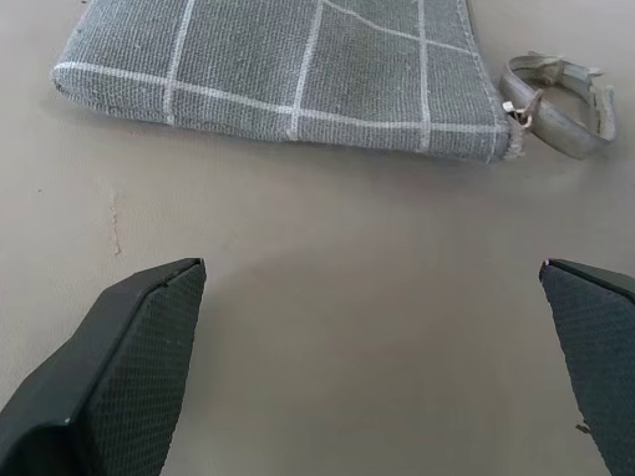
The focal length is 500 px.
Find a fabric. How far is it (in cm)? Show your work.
Position in the image: (333, 41)
Opposite edges: (85, 15), (477, 51)
Size in pixels = √((477 − 85)² + (51 − 15)²) = 394 px
Physical size ≈ 11.5 cm
Depth = focal length × physical size ÷ size in pixels = 500 × 11.5 ÷ 394 = 14.6 cm
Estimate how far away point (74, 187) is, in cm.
11.4
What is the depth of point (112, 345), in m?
0.06
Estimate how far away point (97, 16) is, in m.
0.12
